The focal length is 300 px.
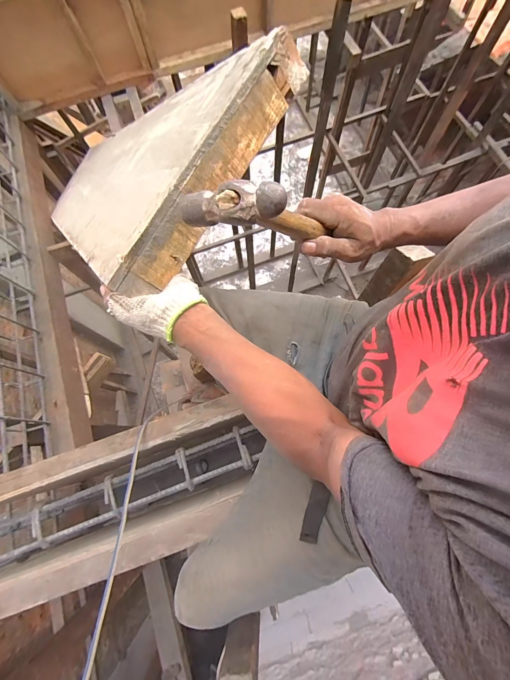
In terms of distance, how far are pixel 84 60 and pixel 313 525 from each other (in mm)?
1888

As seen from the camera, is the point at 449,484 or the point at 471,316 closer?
the point at 449,484

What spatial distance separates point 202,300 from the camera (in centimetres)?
38.9

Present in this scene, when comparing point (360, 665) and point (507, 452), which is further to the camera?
point (360, 665)

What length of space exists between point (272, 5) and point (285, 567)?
2084mm

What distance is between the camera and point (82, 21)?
1.192 m

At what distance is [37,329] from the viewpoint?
1.058 metres

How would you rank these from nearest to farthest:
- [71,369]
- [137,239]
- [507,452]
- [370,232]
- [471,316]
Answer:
[507,452], [471,316], [370,232], [137,239], [71,369]

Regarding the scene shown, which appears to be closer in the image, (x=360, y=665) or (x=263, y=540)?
(x=263, y=540)

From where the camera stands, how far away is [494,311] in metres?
0.204

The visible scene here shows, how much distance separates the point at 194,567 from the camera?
18.76 inches

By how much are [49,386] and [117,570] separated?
715 mm

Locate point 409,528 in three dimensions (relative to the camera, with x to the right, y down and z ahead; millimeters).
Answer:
(98, 120, 192)

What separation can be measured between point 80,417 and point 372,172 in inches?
101.99

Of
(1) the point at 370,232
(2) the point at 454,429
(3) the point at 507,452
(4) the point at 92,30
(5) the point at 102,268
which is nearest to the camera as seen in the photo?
(3) the point at 507,452

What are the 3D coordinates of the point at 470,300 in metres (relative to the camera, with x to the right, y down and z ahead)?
(0.160, -0.029, 0.224)

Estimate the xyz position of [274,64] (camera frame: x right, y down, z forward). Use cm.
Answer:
(2.6, -36.5, 40.1)

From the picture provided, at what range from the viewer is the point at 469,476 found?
158 mm

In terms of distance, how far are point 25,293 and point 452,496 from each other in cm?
135.0

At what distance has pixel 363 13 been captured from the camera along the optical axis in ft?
4.892

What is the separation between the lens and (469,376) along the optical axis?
7.50 inches

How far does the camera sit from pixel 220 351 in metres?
0.366

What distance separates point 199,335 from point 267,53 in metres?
0.373
